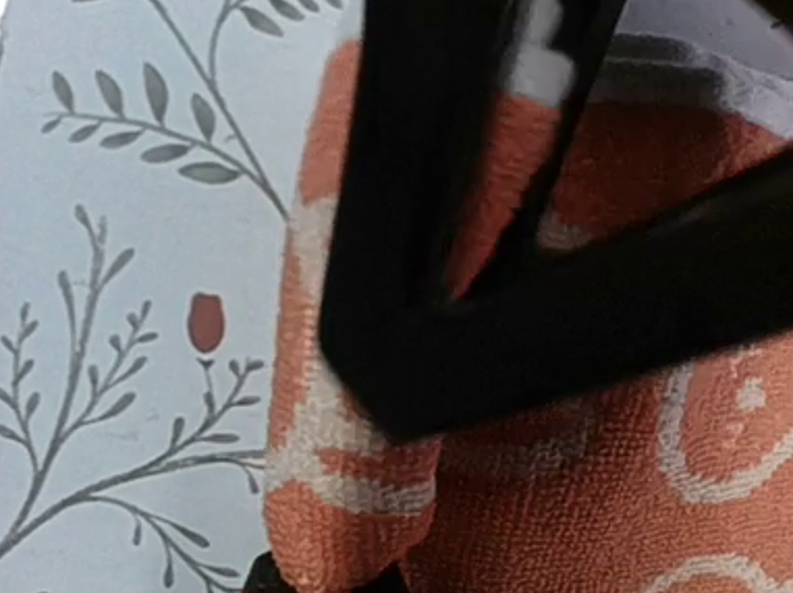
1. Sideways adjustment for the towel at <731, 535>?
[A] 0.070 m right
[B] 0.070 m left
A
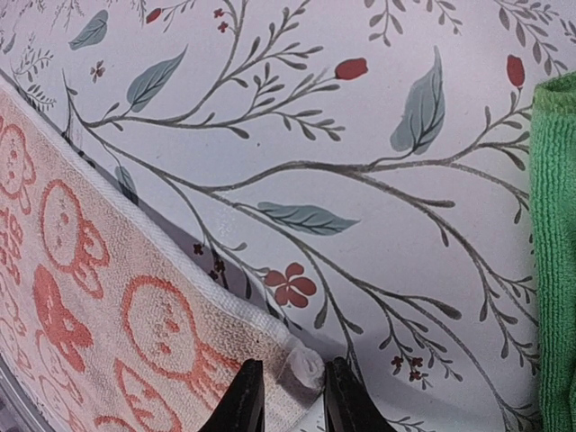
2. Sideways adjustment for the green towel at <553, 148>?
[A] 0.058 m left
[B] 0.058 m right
B
